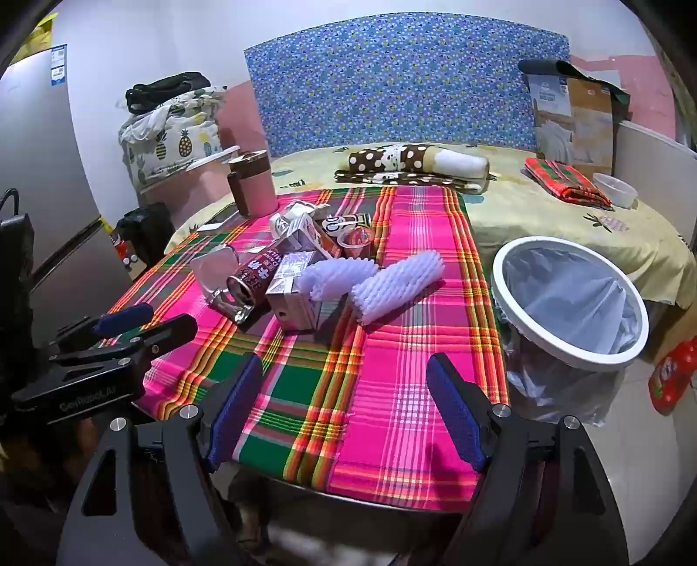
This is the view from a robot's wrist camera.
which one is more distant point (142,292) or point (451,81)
point (451,81)
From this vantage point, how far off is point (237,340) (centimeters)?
26
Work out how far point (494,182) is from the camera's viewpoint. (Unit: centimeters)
75
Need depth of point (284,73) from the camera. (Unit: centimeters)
119
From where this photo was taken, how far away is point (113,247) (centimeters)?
69
